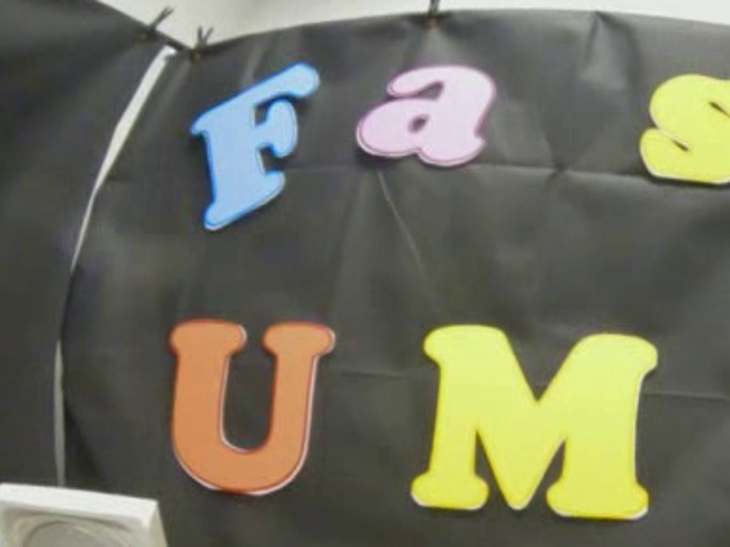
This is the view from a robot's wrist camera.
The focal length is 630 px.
Quick check: how far is the surface at (451, 475) from the surface at (459, 240)? Use mm. Answer in a sentence. Answer: They're about 414 millimeters apart.
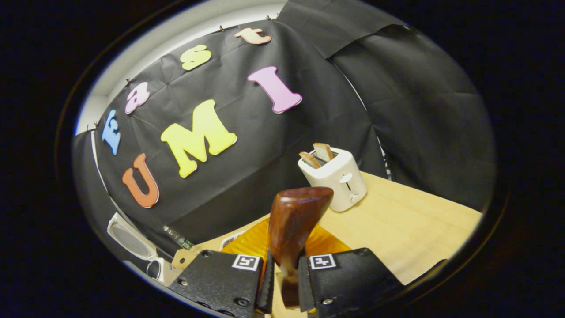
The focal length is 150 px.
Quick check: how far is the toaster @ (335, 176) from the spoon @ (295, 220)? Use mm. Answer in a sentence. Answer: They're about 278 millimeters apart.
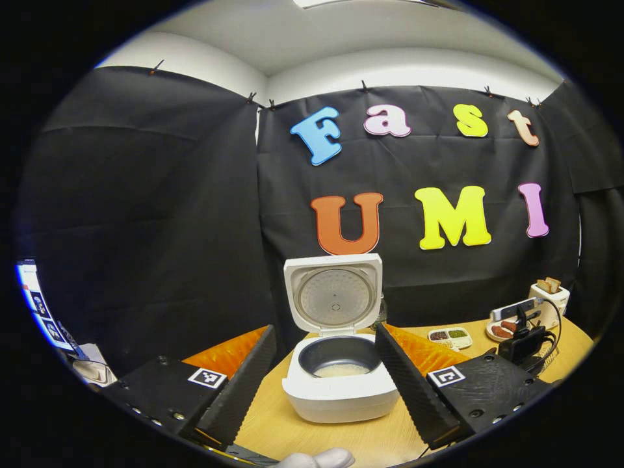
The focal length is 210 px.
Quick check: how far is the dark inner pot @ (340, 357) from the white rice cooker @ (339, 390)? Use mm. Answer in a sentence. Answer: They're about 251 millimeters apart.
